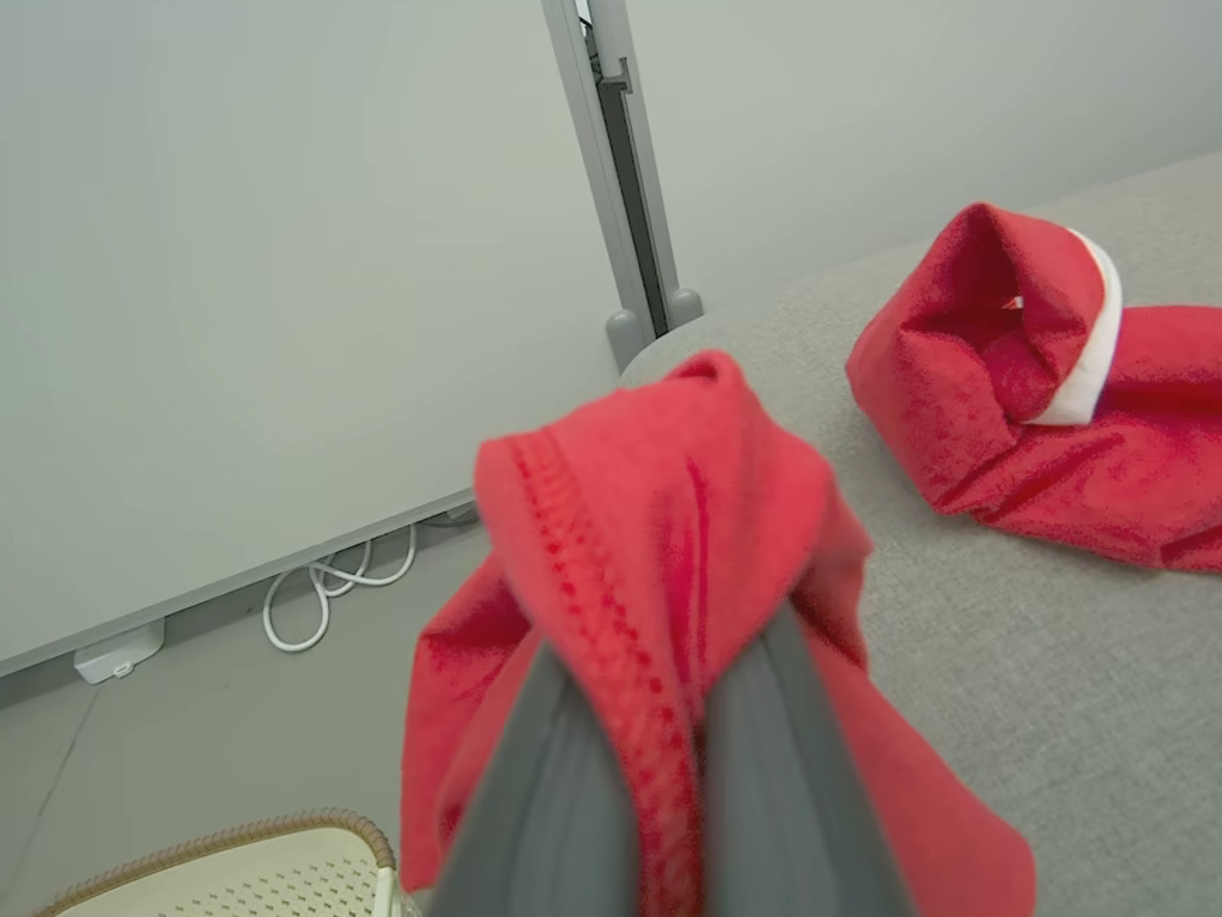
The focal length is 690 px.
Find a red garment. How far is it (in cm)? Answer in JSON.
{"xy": [1181, 437], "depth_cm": 25.3}
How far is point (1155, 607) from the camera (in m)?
0.238
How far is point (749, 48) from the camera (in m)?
0.712
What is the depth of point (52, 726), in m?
0.775
